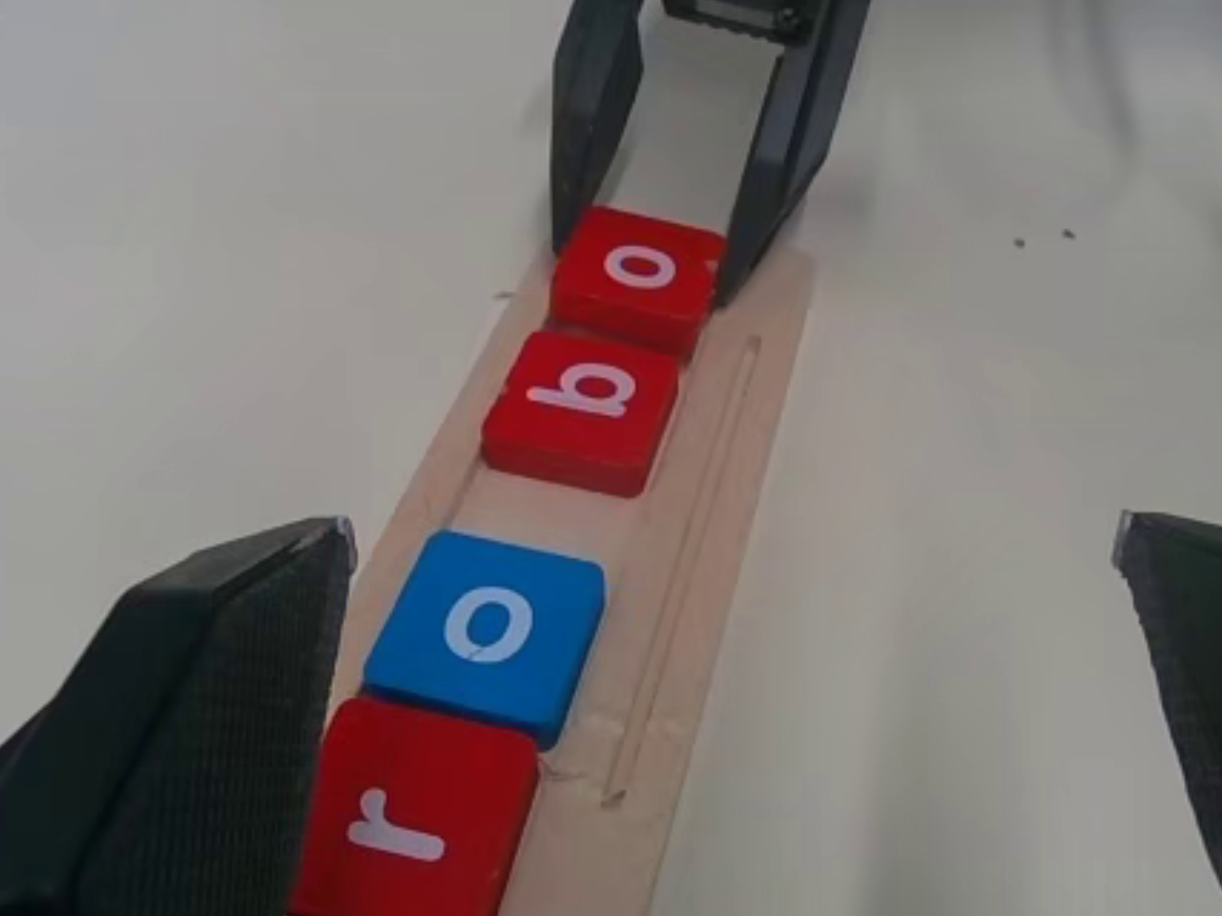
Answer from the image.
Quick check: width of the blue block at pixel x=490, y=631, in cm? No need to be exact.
Probably around 3 cm.
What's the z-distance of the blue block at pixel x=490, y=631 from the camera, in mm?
It's roughly 177 mm from the lens.
